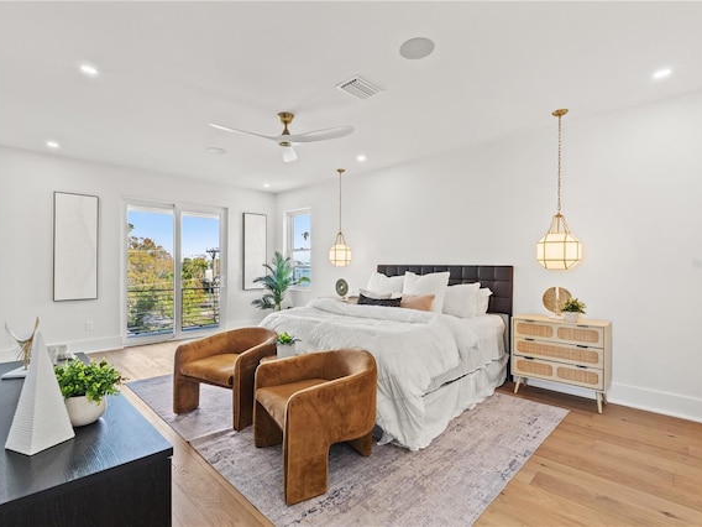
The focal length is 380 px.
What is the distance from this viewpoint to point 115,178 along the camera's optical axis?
5.34 m

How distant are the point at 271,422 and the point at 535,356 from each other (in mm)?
2510

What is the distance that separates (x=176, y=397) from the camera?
10.4 feet

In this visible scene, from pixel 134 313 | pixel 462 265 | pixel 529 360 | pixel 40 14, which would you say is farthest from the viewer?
pixel 134 313

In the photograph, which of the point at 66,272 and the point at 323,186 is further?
the point at 323,186

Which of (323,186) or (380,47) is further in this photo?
(323,186)

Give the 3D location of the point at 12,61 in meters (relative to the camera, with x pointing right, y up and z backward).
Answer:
(-2.33, 1.39, -2.59)

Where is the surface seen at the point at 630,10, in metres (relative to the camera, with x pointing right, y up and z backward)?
(1.56, 1.41, -2.18)

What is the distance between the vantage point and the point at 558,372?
11.6 feet

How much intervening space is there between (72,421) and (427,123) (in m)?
3.61

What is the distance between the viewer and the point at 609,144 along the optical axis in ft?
11.9

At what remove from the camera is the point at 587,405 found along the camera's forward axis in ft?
11.5

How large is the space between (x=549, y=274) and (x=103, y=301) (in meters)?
5.64

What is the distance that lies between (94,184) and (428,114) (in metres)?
4.51

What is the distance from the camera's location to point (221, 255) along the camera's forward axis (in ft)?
21.5

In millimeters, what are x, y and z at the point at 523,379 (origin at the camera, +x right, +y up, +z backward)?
(1778, -1195, -4019)

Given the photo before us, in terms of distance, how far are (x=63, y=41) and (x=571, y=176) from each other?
4294 mm

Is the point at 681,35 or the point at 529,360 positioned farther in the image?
the point at 529,360

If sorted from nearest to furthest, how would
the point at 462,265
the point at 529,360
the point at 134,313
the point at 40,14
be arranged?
the point at 40,14, the point at 529,360, the point at 462,265, the point at 134,313

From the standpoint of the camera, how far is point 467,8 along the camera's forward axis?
2.14m

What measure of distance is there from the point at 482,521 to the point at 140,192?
5720 mm

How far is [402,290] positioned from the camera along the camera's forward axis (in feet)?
15.5

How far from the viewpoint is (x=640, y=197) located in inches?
137
